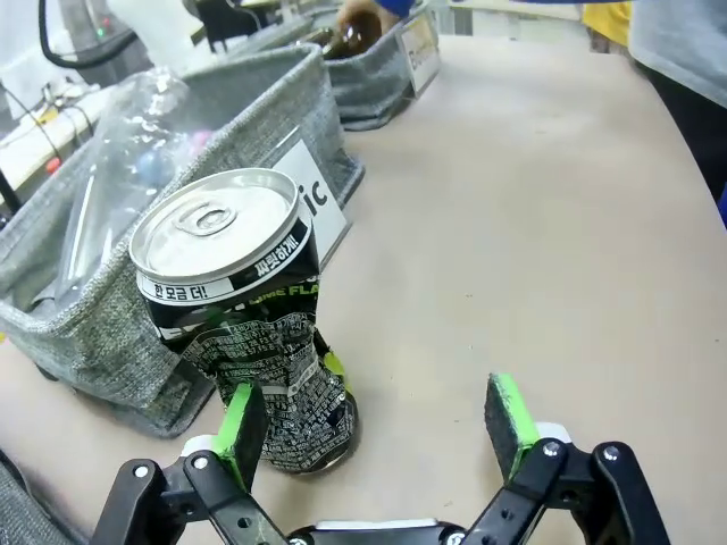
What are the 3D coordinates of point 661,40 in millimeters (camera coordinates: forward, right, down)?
(425, 446, -363)

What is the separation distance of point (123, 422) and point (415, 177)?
291mm

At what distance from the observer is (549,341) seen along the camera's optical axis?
8.68 inches

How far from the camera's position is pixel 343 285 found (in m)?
0.272

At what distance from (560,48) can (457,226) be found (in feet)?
1.780

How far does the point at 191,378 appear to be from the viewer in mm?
212

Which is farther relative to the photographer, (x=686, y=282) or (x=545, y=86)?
(x=545, y=86)

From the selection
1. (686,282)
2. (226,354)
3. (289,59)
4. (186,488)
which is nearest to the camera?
(186,488)

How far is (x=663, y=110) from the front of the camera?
0.405m

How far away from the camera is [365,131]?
417 mm

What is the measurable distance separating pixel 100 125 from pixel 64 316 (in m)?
0.201

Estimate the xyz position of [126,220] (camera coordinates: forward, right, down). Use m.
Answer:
(0.240, -0.157, -0.040)

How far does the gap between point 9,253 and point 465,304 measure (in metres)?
0.362

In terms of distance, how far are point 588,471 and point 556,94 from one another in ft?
1.614

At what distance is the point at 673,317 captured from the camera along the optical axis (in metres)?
0.215

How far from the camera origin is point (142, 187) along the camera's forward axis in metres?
0.265

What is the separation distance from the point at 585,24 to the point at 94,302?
88.28 inches

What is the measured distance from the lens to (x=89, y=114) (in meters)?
0.782

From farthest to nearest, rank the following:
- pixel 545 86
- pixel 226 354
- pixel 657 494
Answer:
pixel 545 86 > pixel 657 494 > pixel 226 354

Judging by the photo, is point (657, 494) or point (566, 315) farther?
point (566, 315)

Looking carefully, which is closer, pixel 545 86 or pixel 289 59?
pixel 289 59

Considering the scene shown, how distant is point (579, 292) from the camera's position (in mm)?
240

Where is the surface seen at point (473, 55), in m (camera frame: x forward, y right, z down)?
(0.567, 0.171, -0.356)
